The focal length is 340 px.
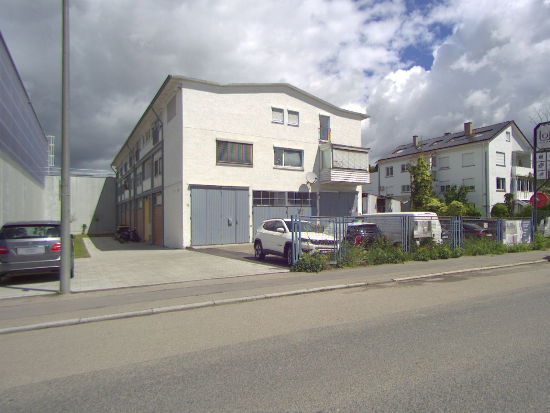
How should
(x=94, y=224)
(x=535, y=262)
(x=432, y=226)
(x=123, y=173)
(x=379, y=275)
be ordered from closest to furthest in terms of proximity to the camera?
(x=379, y=275) → (x=535, y=262) → (x=432, y=226) → (x=123, y=173) → (x=94, y=224)

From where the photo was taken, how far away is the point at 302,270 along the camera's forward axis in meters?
9.07

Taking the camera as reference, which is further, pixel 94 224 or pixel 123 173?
pixel 94 224

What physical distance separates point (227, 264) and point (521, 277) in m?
7.90

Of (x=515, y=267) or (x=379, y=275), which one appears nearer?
(x=379, y=275)

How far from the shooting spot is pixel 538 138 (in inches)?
690

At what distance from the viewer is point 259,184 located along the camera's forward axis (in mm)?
22234

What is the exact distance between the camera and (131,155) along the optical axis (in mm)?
37041

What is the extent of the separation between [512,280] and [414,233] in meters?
4.64

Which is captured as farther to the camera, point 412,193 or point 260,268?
point 412,193

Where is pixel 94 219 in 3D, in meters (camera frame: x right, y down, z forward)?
(-26.29, 1.83, 50.05)

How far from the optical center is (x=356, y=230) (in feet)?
35.7

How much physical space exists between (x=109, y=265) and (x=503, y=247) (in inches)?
630

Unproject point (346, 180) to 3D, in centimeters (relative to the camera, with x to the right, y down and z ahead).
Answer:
(521, -184, 2456)

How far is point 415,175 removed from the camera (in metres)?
38.4

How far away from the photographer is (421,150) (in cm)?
3863

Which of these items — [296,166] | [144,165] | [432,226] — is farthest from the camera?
[144,165]

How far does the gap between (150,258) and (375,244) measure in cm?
823

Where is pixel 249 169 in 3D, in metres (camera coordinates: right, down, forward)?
(-1.65, -2.27, 21.86)

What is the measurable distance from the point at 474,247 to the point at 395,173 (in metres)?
35.1

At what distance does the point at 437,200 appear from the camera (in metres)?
37.1

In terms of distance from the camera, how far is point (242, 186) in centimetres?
2158

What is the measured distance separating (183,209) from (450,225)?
45.6ft
